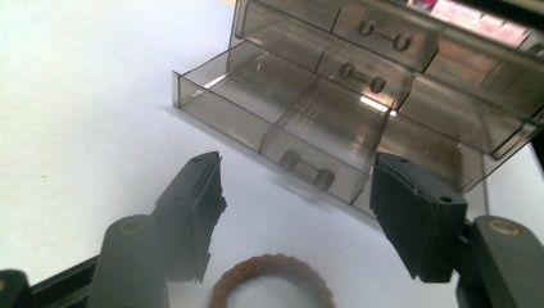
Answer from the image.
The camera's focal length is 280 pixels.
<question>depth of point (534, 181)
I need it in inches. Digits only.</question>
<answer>10</answer>
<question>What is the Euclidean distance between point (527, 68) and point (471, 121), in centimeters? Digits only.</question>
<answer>4</answer>
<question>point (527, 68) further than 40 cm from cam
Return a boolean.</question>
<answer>false</answer>
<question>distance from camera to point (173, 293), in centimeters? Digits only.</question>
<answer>12</answer>
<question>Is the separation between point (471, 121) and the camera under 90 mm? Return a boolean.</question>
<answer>false</answer>
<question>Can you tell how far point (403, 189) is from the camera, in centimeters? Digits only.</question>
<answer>7</answer>
